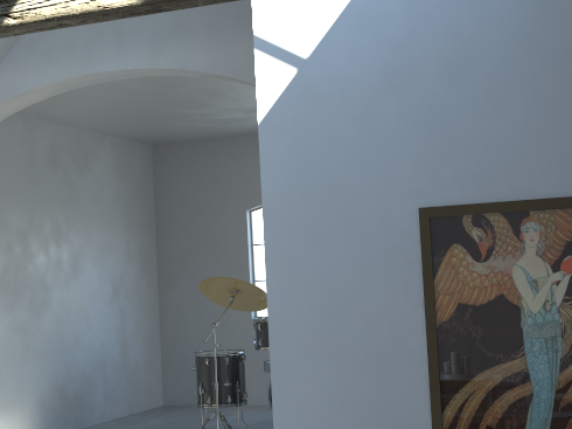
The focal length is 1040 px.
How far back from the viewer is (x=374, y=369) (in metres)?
4.18

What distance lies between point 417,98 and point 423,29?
28 cm

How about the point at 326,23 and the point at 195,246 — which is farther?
the point at 195,246

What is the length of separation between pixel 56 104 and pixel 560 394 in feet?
19.8

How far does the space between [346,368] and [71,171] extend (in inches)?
252

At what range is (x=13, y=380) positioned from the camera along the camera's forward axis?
894 centimetres

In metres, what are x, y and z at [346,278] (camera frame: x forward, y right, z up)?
(4.24, 0.25, -0.26)

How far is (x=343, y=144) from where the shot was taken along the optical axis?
14.0 ft

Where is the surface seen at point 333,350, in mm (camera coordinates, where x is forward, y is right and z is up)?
(4245, 193, -554)

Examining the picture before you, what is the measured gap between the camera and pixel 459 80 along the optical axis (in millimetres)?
4121

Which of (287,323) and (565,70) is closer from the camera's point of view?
(565,70)

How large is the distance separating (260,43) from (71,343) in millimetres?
6113

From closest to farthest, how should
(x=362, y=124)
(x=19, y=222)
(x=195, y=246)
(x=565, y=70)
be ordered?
(x=565, y=70), (x=362, y=124), (x=19, y=222), (x=195, y=246)

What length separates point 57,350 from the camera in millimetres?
9630

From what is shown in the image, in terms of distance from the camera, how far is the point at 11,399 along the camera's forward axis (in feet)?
29.2

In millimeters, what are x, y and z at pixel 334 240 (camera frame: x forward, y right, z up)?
(4264, 199, -106)

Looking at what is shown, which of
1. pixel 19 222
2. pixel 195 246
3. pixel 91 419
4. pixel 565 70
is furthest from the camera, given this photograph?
pixel 195 246

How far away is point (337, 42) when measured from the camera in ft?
14.1

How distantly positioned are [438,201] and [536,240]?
407 mm

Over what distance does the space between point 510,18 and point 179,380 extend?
8173 millimetres

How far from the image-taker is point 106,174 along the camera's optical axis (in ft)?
35.3

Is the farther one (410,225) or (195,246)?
(195,246)

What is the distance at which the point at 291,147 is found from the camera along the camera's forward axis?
4.35 metres
